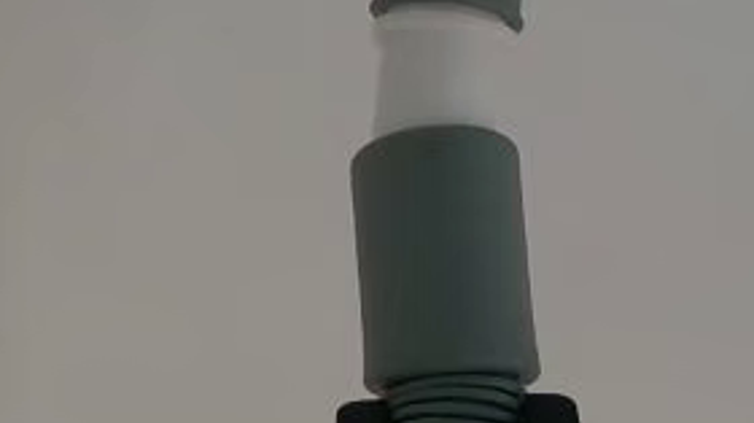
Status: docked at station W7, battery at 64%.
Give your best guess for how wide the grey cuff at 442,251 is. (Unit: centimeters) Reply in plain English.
2.7 cm or so.
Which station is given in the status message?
Station W7.
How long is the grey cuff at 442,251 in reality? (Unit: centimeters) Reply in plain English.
It measures roughly 3.9 cm.
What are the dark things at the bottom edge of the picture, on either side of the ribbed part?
They look like the black jaws of a gripper.
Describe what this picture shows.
A dark grey-green and white cylindrical object stands out against a plain greyish background, with black parts on either side of its ribbed lower end.
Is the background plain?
Yes, the background is plain.
